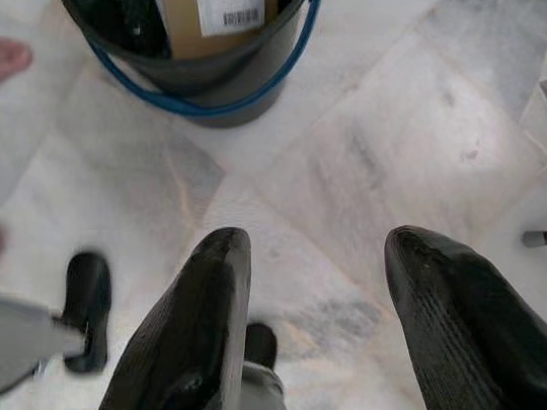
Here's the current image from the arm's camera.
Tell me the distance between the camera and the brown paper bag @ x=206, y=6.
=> 50 centimeters
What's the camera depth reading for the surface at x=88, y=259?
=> 64 centimeters
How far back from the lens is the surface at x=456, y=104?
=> 69 centimeters
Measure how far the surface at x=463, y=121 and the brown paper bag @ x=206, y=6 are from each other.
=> 45 centimeters
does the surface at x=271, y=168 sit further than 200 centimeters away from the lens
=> no
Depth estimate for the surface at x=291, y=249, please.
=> 66 centimeters
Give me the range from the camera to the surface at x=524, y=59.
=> 70 centimeters
